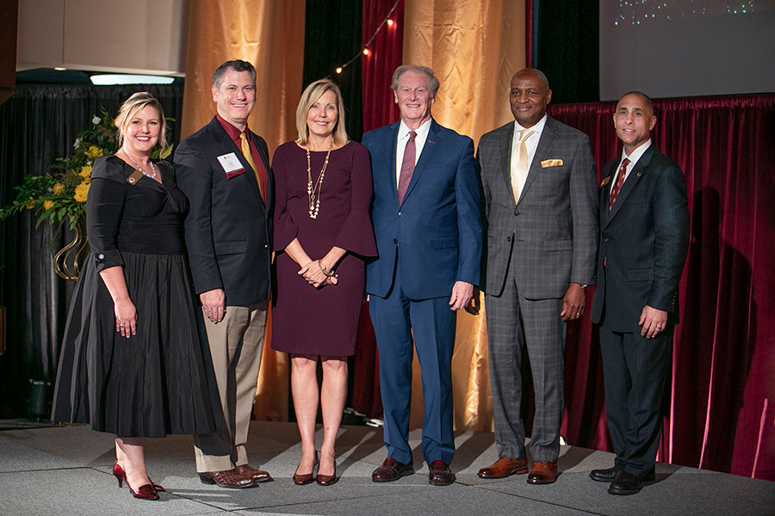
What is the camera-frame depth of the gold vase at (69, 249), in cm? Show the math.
Edges: (81, 223), (62, 279)
Actual size across the line of sight ≈ 32.6 cm
Size in the image = sqrt((81 - 62)^2 + (279 - 223)^2) = 59 px
Focal length ≈ 890 px
Depth = focal length * actual size / size in the image = 890 * 32.6 / 59 = 491.8 cm
